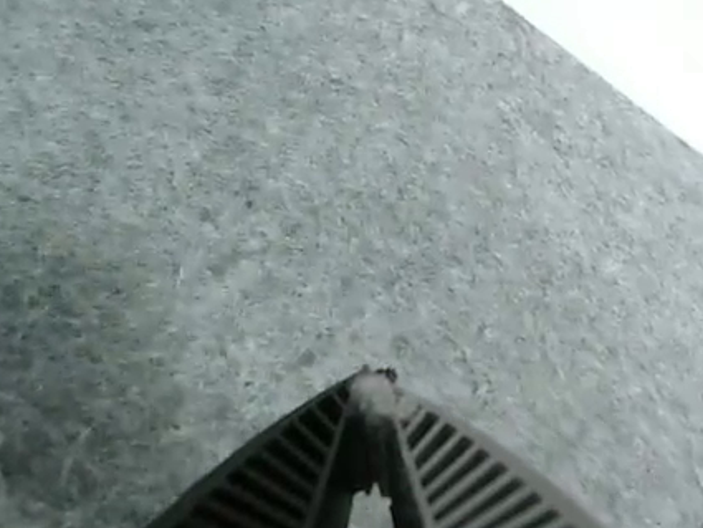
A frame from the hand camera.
1. From the camera, how far is the surface at 450,151? Answer in a sentence.
The depth at the surface at 450,151 is 30.5 centimetres.
2. distance camera the surface at 338,267
Answer in a sentence.
The camera sees the surface at 338,267 at a depth of 25.0 centimetres.
3. Which has more distance from the camera: the surface at 584,158 or the surface at 227,57? Answer in a sentence.
In terms of distance to the camera, between the surface at 227,57 and the surface at 584,158 the larger belongs to the surface at 584,158.
4. From the camera's viewpoint, is the surface at 267,161 closer in than the surface at 338,48?
yep
